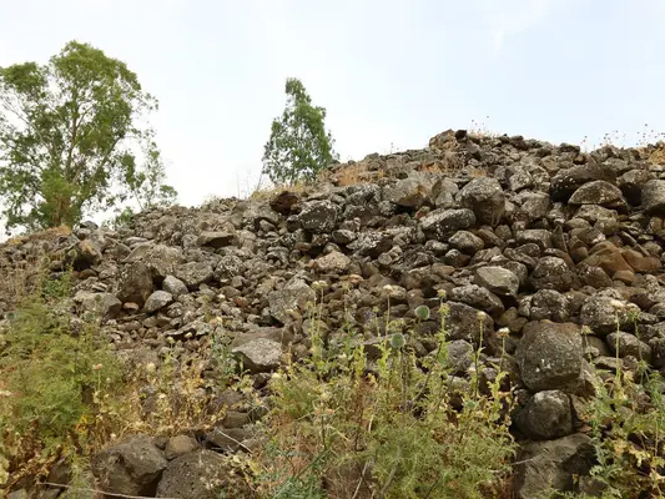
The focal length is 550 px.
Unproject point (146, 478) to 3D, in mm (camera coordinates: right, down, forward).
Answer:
(-1064, 1310, 3144)

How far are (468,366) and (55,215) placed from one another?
596 inches

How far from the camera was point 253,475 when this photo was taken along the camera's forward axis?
3.04 meters

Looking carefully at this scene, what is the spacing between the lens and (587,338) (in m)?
3.78

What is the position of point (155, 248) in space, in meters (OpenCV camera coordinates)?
(-2.18, -0.01, 6.76)

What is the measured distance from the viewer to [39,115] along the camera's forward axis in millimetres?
17799

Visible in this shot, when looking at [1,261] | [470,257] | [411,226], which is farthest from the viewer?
[1,261]

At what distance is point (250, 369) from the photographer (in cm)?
428

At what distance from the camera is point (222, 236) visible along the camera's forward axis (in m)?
7.17

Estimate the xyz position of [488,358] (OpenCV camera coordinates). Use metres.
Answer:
(1.05, 0.73, 3.74)

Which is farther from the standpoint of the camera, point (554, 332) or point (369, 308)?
point (369, 308)

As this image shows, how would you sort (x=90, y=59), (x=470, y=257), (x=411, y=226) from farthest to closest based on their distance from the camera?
(x=90, y=59), (x=411, y=226), (x=470, y=257)

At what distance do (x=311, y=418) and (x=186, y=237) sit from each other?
4.84 meters

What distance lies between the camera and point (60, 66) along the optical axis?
17.8m

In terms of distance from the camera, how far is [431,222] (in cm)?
593

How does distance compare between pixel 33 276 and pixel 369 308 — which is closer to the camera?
pixel 369 308

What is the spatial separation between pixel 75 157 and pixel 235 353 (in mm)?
16304

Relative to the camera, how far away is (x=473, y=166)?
8116 mm

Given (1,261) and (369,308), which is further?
(1,261)

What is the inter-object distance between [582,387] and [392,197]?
13.4ft

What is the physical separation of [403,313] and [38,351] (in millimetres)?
2959

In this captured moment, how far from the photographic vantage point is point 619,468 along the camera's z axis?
2445 mm

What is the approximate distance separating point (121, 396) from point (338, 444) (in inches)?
76.6
